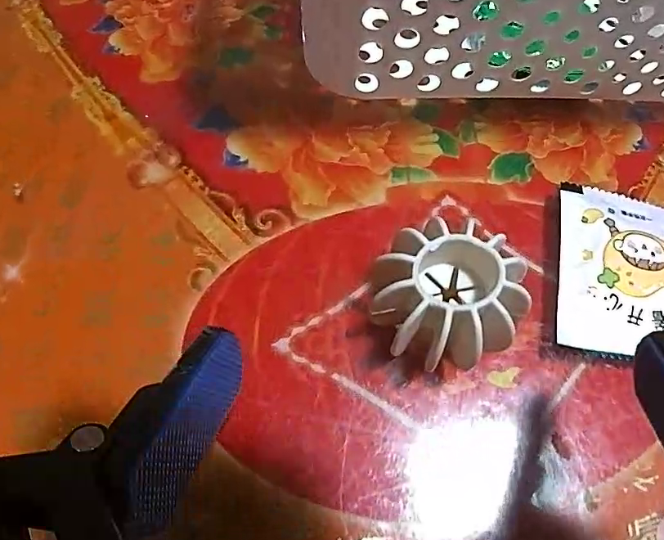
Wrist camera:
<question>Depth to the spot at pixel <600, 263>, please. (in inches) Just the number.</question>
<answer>6.0</answer>
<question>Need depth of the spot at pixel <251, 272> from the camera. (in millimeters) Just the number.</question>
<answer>164</answer>
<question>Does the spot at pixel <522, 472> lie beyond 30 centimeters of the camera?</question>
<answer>no</answer>
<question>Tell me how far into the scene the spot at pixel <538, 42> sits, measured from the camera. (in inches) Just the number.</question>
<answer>5.9</answer>
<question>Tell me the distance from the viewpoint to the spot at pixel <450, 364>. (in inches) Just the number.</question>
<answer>5.9</answer>
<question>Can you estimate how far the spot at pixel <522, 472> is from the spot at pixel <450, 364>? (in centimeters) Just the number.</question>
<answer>4.1</answer>
